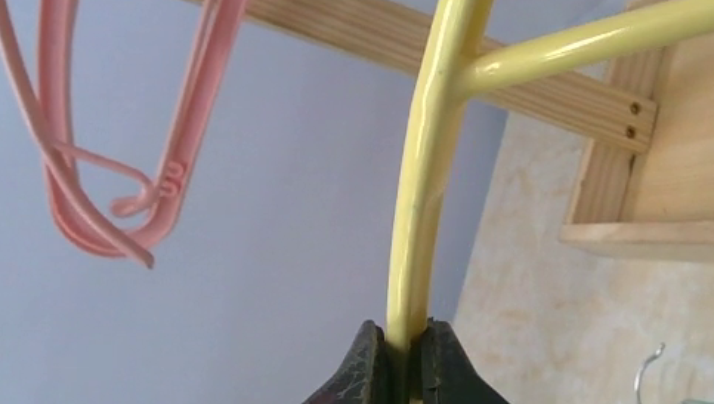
From the lens, the spot at 661,129 is about 0.54 m away.
Between the spot at 278,329 and the spot at 580,290, the distance is 0.41 m.
Given the spot at 556,122 and the spot at 244,367, the farther one from the lens is the spot at 244,367.
The spot at 195,228 sits 0.82 m from the camera.
The z-distance from the camera to the spot at 221,363 is 0.81 m.
Between the spot at 580,290 and the spot at 278,329, the more distant from the lens is the spot at 278,329.
